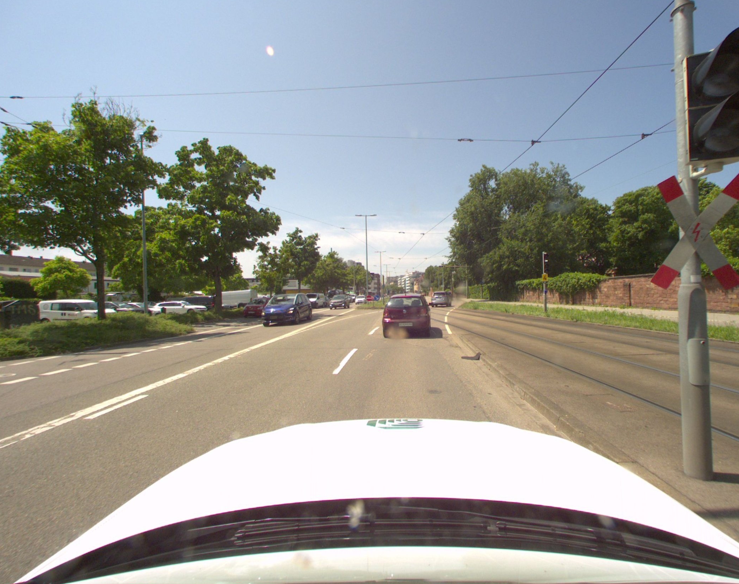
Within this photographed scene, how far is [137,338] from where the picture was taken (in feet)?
46.3

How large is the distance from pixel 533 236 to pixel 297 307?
103 ft

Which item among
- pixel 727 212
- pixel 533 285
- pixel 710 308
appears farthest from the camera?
pixel 727 212

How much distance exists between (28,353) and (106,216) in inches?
223

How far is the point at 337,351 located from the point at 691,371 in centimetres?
729

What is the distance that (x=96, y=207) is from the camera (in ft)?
46.7

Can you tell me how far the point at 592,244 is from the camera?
63.4 metres

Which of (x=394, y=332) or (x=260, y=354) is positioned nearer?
(x=260, y=354)

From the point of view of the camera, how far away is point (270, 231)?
22872 mm

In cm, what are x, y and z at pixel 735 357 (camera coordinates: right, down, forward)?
(726, 127, 637)

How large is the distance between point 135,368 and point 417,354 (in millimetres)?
6330

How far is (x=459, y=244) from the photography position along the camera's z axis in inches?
1871

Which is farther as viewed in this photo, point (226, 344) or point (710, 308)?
point (710, 308)

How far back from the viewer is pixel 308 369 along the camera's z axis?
7181 millimetres

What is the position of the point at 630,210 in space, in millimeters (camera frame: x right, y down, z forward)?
(49936, -15406, 62525)

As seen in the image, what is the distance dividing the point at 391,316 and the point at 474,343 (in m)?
2.93

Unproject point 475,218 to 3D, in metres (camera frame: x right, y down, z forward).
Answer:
(14.06, -9.64, 44.53)

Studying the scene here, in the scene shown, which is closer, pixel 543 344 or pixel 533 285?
pixel 543 344

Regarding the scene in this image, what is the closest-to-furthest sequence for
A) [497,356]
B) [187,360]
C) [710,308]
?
1. [497,356]
2. [187,360]
3. [710,308]

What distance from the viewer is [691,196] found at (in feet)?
211

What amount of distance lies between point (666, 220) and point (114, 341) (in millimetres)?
81370

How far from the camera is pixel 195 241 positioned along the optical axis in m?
26.9

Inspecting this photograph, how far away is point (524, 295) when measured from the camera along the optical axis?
125 ft
